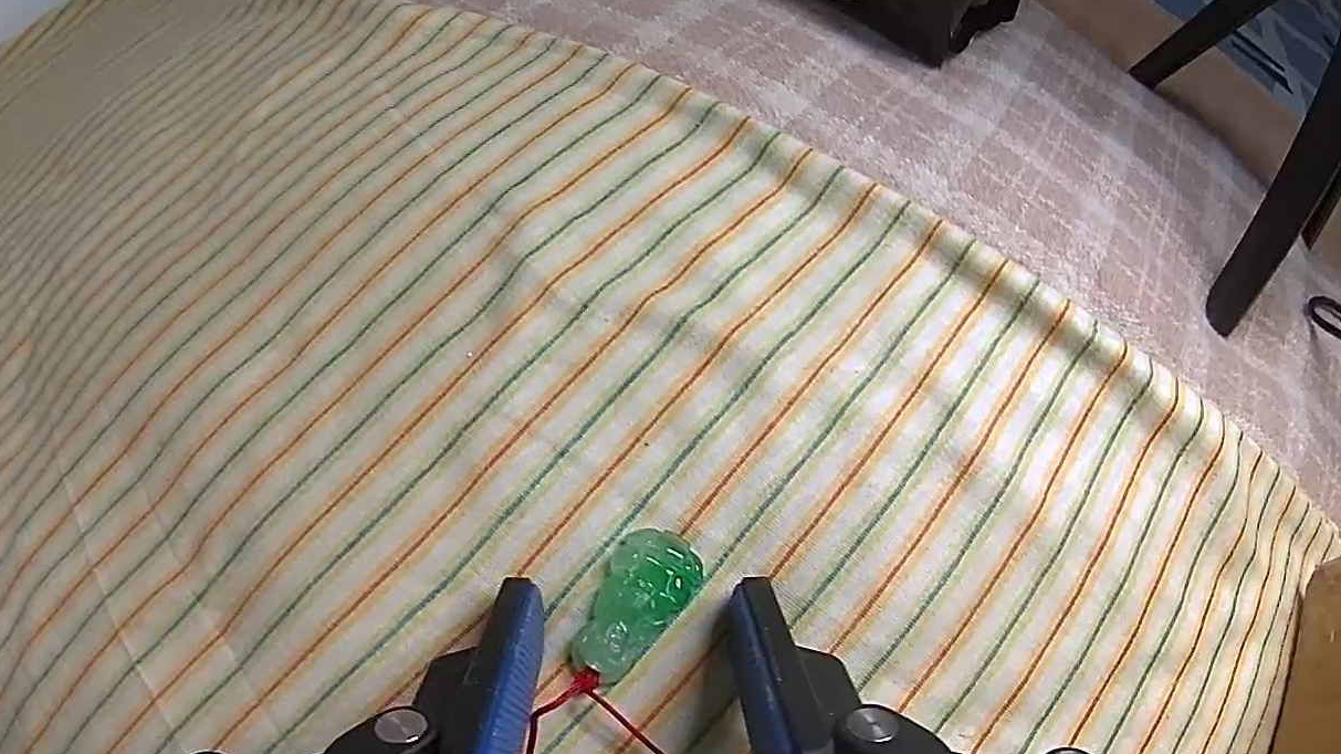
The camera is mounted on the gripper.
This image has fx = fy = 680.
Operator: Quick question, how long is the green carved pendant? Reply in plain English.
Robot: Tip to tip, the green carved pendant measures about 0.031 meters.
